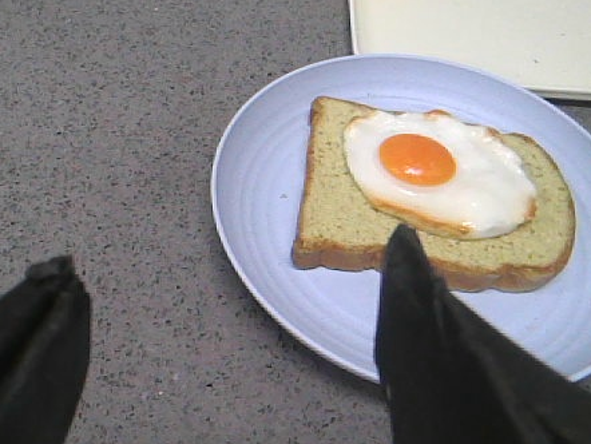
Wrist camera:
(1) Which sits further from the lens, the spot at (261, 2) or the spot at (540, 412)?
1. the spot at (261, 2) 2. the spot at (540, 412)
Solution: 1. the spot at (261, 2)
(2) How much distance separates the camera from the spot at (312, 395)?
1. 30cm 2. 63cm 3. 15cm
Solution: 1. 30cm
(3) Could you work out the distance between the spot at (222, 359) and the spot at (435, 318)?
1. 42cm 2. 22cm
Solution: 2. 22cm
(4) Along the viewing direction, how far away is the spot at (435, 318)?
1. 5cm 2. 10cm 3. 1cm 4. 2cm
Solution: 2. 10cm
(5) Is the spot at (222, 359) nearer the camera than the spot at (142, 149), or is it the reverse?
1. the spot at (142, 149) 2. the spot at (222, 359)
Solution: 2. the spot at (222, 359)
(6) Say the depth of the spot at (566, 281).
1. 55cm 2. 35cm
Solution: 2. 35cm
(7) I'd like to know the distance between the spot at (540, 412) and the spot at (312, 395).
1. 50cm 2. 24cm 3. 35cm
Solution: 2. 24cm
